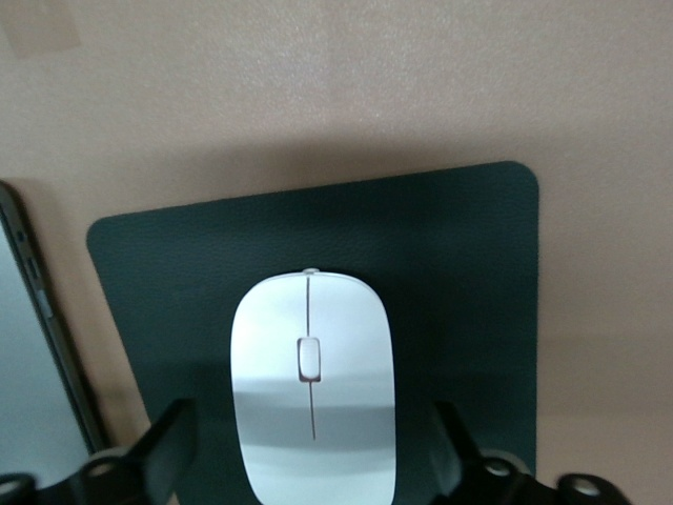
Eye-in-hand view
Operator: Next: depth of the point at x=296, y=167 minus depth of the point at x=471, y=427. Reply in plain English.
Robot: That's about -3.0 cm.
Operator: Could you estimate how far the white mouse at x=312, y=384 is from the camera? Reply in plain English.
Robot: Its depth is about 14.9 cm.
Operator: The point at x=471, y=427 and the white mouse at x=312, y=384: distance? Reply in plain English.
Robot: Close to 7.2 cm.
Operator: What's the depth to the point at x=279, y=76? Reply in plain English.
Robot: About 12.9 cm from the camera.
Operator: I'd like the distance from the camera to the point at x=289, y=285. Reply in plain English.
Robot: I'd estimate 14.3 cm.
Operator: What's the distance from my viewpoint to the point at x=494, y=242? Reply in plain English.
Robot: Somewhere near 14.3 cm.
